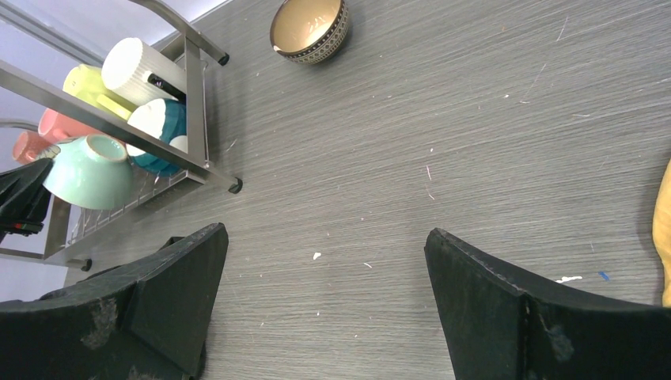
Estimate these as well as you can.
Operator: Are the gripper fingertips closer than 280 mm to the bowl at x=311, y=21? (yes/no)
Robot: No
